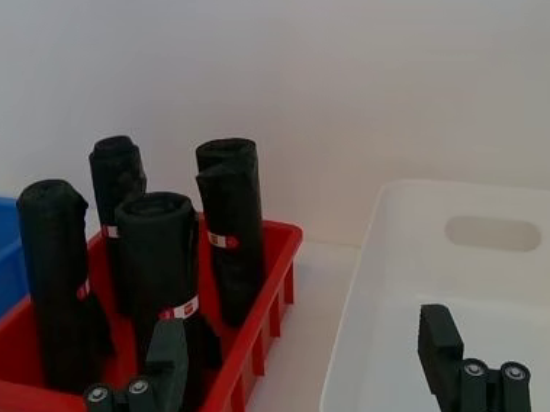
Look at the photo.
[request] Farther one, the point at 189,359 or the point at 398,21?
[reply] point at 398,21
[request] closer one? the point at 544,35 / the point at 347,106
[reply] point at 544,35
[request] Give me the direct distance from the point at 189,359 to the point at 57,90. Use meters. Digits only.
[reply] 0.384
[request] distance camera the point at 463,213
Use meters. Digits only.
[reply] 0.491
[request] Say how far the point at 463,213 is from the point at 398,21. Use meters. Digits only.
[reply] 0.180
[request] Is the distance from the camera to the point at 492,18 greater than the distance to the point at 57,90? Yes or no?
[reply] No
